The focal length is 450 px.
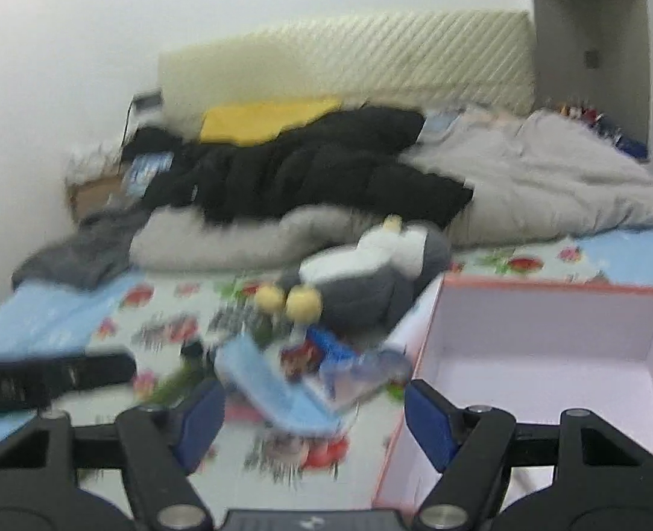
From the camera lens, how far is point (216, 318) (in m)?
0.67

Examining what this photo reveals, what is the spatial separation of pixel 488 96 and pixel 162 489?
219.7cm

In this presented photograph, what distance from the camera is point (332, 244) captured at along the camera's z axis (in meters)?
0.89

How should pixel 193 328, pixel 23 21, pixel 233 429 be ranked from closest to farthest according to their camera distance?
pixel 233 429 → pixel 193 328 → pixel 23 21

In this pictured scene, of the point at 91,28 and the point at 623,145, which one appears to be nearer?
the point at 623,145

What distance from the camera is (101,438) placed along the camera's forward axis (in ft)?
0.26

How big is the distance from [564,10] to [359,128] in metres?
1.57

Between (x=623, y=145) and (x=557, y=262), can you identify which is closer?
(x=557, y=262)

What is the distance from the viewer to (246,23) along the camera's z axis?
1.93m

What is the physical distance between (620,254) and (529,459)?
2.828 ft

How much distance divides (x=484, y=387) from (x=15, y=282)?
119.1 cm

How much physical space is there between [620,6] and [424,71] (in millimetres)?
1051

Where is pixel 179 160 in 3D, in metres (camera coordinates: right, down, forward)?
(-0.430, -0.313, 1.249)

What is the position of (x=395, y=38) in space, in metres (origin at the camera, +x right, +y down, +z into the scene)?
(0.321, -1.046, 1.866)

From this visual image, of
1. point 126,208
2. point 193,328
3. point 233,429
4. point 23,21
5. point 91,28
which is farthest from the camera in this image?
point 91,28

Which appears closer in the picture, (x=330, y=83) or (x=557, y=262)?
(x=557, y=262)

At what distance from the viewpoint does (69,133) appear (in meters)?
1.85

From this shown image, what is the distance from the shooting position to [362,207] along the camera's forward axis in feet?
2.75

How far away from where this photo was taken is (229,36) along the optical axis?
75.81 inches

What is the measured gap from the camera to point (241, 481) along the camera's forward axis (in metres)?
0.45

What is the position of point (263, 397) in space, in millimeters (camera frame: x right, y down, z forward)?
(-75, 158, 518)

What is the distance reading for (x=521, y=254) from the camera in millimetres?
808

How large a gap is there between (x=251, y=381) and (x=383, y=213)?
42.3 centimetres
